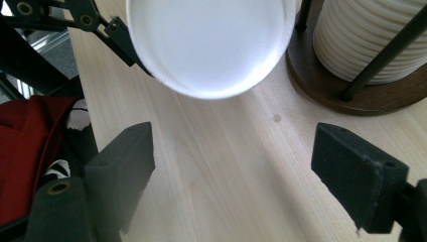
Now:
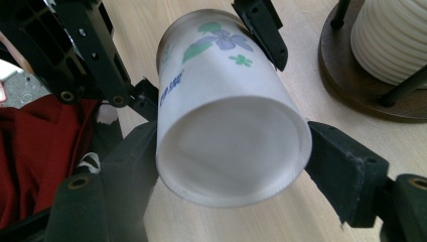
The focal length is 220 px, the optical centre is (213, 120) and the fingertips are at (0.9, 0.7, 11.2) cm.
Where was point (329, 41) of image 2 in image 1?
[295, 43]
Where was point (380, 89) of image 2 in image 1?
[339, 85]
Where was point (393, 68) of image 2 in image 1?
[349, 64]
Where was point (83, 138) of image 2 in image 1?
[51, 145]
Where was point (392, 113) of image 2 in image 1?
[350, 107]
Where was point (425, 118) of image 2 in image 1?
[377, 110]
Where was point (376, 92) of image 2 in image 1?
[336, 88]
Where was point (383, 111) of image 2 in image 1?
[342, 105]
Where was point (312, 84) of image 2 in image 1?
[281, 82]
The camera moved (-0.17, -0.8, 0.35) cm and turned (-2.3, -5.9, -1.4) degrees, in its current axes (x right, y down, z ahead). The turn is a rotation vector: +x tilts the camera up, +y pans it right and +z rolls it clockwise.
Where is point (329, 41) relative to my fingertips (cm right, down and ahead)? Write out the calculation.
Match in image 1: (295, 43)
Lens distortion: small
Corrected for the turn = (295, 43) rotated by (2.3, 5.9, 1.4) degrees = (326, 32)
Shift in y = 32 - 41 = -9 px, too small to triangulate
Depth by eye ≈ 15.6 cm
Right of the camera ≈ 8.4 cm
Down from the camera ≈ -5.6 cm
Offset = (right, down, depth) - fingertips = (8.4, -5.6, 15.6) - (0.9, 0.7, 11.2) = (7.5, -6.3, 4.4) cm
Would closing now pinch that exact spot? no
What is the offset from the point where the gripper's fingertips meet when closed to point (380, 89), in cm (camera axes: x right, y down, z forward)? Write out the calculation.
Match in image 1: (339, 85)
Lens distortion: small
Corrected for the turn = (339, 85) rotated by (2.3, 5.9, 1.4) degrees = (373, 77)
Shift in y = 77 - 89 = -12 px
Pixels from centre = 77 - 120 = -43 px
Depth = (focal length × move down - pixels from centre × move ahead) / shift = (220 × (-0.8) - (-43) × 0.35) / (-12) = (-176 - (-15.05)) / (-12) = -160.95 / (-12) = 13.4 cm
Right of the camera = (x - centre x) × depth / focal length = (380 - 213) × 13.4 / 220 = 10.2 cm
Down from the camera = (y - centre y) × depth / focal length = (89 - 120) × 13.4 / 220 = -1.9 cm
Offset = (right, down, depth) - fingertips = (10.2, -1.9, 13.4) - (0.9, 0.7, 11.2) = (9.3, -2.6, 2.2) cm
Would closing now pinch that exact spot? no
